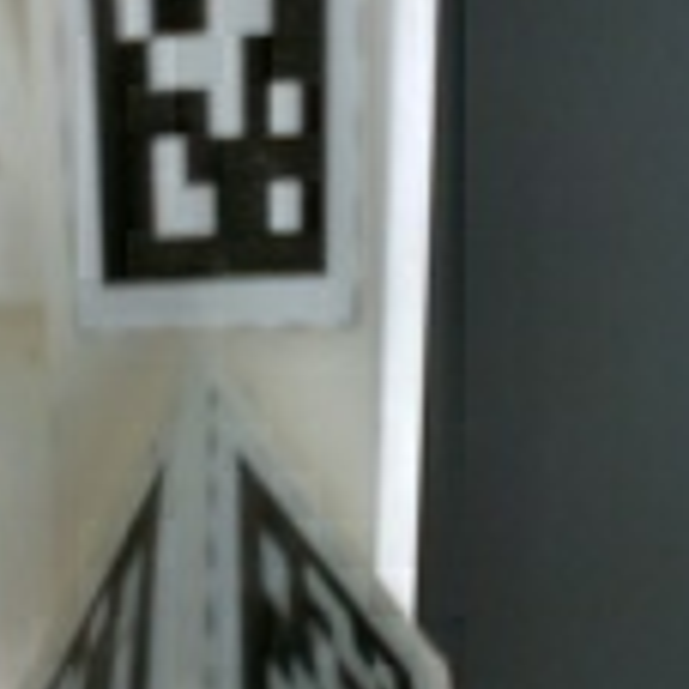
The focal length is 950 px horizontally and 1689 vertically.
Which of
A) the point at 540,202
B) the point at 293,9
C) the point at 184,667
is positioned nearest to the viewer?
the point at 184,667

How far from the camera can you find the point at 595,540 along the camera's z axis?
0.721 ft

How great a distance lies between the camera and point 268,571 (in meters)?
0.076

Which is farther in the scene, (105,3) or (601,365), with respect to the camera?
(601,365)

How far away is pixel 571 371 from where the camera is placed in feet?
0.682

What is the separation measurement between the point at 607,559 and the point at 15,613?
158 mm

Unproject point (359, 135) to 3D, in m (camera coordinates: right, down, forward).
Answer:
(0.001, -0.011, 0.086)

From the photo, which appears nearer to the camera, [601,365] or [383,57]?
[383,57]

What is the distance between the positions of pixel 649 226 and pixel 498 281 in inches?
1.21

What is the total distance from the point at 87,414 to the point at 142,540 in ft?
0.050

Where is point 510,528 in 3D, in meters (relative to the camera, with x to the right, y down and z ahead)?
(0.036, 0.023, 0.216)

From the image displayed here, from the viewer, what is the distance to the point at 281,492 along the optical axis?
85mm

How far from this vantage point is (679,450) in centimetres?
21.7

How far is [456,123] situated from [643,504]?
0.069 meters

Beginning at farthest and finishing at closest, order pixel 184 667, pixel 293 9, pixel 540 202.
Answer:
pixel 540 202 → pixel 293 9 → pixel 184 667

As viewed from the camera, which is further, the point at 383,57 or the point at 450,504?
the point at 450,504

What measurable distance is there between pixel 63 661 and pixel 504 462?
14.6cm

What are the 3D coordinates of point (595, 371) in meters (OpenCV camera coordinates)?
(0.052, 0.003, 0.209)

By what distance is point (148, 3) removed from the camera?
8.0cm

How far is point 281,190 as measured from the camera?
0.086 meters

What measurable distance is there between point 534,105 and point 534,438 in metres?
0.042

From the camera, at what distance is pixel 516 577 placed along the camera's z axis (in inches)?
8.64

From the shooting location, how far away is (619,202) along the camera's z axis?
0.199 metres
